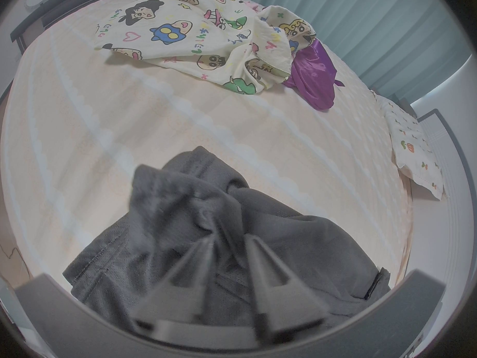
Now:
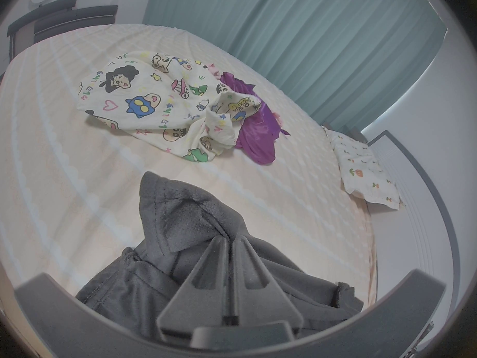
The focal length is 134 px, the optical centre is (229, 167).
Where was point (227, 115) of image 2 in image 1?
[282, 30]
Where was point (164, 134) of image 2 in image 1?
[198, 62]
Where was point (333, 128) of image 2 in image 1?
[382, 94]
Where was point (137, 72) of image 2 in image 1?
[162, 3]
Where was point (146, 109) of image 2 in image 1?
[175, 36]
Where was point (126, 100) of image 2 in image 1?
[151, 29]
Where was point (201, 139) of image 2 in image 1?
[246, 64]
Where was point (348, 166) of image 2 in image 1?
[399, 138]
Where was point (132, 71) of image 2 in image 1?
[156, 3]
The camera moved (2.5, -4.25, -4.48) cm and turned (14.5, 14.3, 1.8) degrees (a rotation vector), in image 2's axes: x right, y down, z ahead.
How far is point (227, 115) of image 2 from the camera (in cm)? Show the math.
Match in image 1: (282, 30)
Lens distortion: too large to triangulate
Depth by eye: about 18.5 cm
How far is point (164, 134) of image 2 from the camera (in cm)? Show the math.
Match in image 1: (198, 62)
Lens distortion: too large to triangulate
Depth by eye: about 20.9 cm
